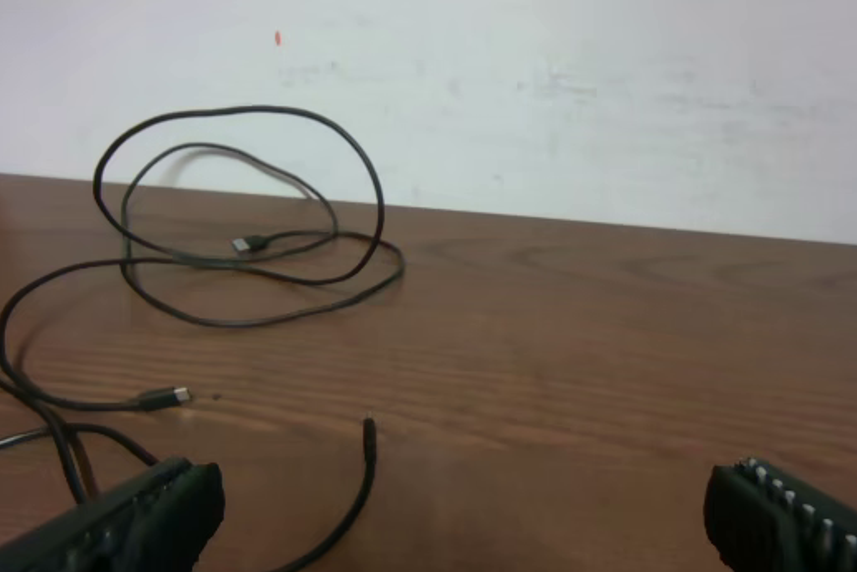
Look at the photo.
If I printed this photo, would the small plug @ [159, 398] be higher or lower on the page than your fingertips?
Higher.

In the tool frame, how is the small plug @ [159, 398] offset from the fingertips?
7.3 inches to the left, 4.9 inches down and 7.6 inches forward.

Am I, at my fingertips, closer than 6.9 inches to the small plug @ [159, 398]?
No.

